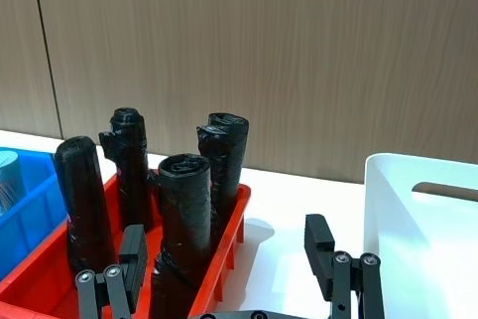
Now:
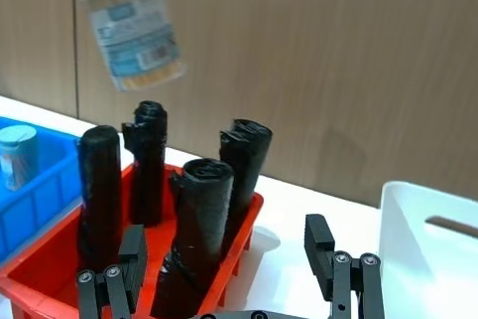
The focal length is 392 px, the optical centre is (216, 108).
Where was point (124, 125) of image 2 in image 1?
[102, 135]
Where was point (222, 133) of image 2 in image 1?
[199, 129]
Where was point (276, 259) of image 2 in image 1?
[272, 249]
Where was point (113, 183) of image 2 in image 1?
[95, 193]
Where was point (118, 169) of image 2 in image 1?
[98, 178]
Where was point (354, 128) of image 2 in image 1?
[333, 109]
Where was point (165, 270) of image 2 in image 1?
[157, 272]
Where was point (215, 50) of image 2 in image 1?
[187, 51]
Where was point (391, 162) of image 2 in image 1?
[374, 137]
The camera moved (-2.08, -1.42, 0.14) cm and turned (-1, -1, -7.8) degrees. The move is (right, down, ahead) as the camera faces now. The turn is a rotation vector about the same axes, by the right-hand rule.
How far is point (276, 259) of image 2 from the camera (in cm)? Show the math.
In image 1: (272, 249)
Lens distortion: small
Corrected for the turn = (272, 249) rotated by (1, 1, 7.8) degrees = (259, 248)
Disparity in x = 259 - 276 = -17 px
Pixels from centre = 259 - 216 = 43 px
Depth = (focal length × move right - pixels from centre × move ahead) / disparity = (392 × (-2.08) - 43 × 0.14) / (-17) = (-815.36 - 6.02) / (-17) = -821.38 / (-17) = 48.3 cm
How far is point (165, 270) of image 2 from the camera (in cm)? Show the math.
In image 1: (157, 272)
Lens distortion: small
Corrected for the turn = (157, 272) rotated by (1, 1, 7.8) degrees = (143, 255)
Disparity in x = 143 - 165 = -22 px
Pixels from centre = 143 - 216 = -73 px
Depth = (focal length × move right - pixels from centre × move ahead) / disparity = (392 × (-2.08) - (-73) × 0.14) / (-22) = (-815.36 - (-10.22)) / (-22) = -805.14 / (-22) = 36.6 cm
